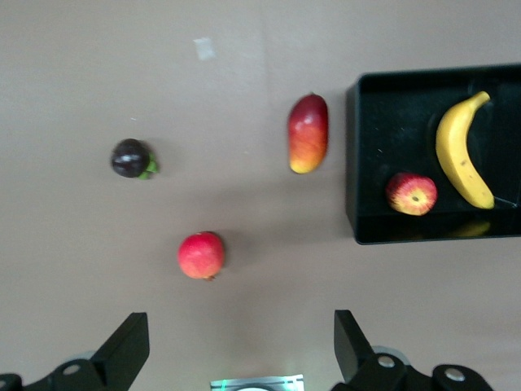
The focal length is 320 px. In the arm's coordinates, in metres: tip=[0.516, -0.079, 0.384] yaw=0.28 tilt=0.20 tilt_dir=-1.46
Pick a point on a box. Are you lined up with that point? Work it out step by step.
Box: pixel (356, 163)
Where the gripper would land: (264, 170)
Error right in the picture ≈ 0.131 m
Error up in the picture ≈ 0.028 m
Picture right, in the arm's axes = (cos(yaw), sin(yaw)) = (cos(0.28), sin(0.28)) = (0.961, 0.276)
Picture up, in the arm's axes = (-sin(yaw), cos(yaw)) = (-0.276, 0.961)
Move = error right * picture right + error up * picture up = 0.131 * (0.961, 0.276) + 0.028 * (-0.276, 0.961) = (0.118, 0.063) m
Target = tip + move = (0.516, -0.079) + (0.118, 0.063) = (0.634, -0.016) m
Distance to move = sqrt(0.118^2 + 0.063^2) = 0.134 m
Lined up (within 0.02 m)? 0.134 >= 0.02, so no
